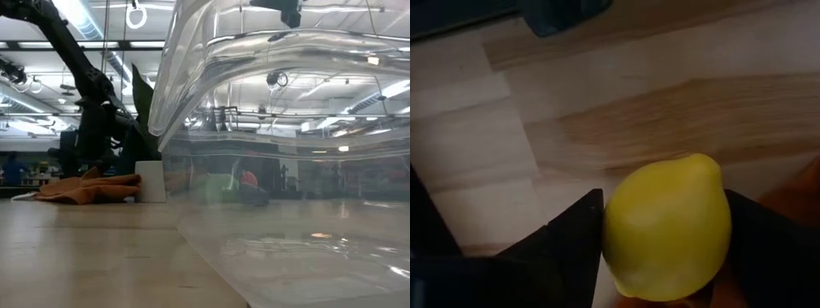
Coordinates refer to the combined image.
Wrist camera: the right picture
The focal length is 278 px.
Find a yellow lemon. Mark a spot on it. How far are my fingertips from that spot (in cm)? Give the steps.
Where the fingertips would meet: at (663, 204), depth ≈ 11.0 cm
Yellow lemon: at (667, 227), depth ≈ 8.3 cm
Ahead = object depth - fingertip depth = 8.3 - 11.0 = -2.7 cm
Right of the fingertips ≈ -0.1 cm
Down from the fingertips ≈ 0.2 cm
Straight-line distance = sqrt(ahead^2 + right^2 + down^2) = sqrt((-2.7)^2 + (-0.1)^2 + 0.2^2) = 2.7 cm
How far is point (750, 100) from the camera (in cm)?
9.6
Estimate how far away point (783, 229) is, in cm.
7.0
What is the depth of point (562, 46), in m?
0.095
